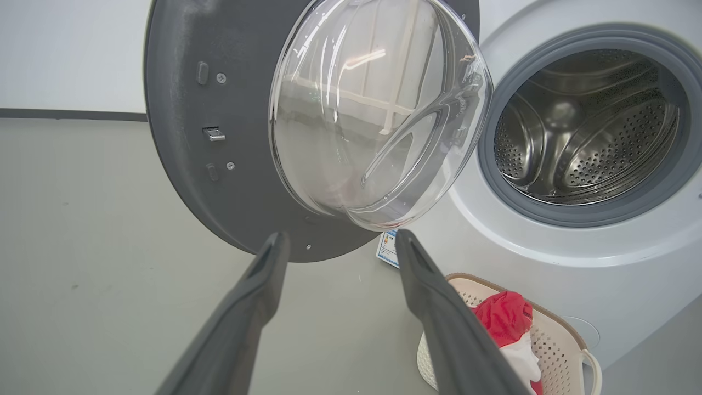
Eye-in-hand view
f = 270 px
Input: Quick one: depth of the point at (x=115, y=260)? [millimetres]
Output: 579 millimetres
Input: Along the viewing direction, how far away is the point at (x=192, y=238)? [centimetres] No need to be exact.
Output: 67 centimetres
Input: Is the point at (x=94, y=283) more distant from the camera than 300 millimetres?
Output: Yes
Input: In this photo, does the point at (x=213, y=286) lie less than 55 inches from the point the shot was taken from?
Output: Yes
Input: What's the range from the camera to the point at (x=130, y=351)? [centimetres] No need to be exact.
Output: 45 centimetres
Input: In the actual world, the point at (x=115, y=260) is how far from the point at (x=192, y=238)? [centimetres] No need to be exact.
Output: 16 centimetres
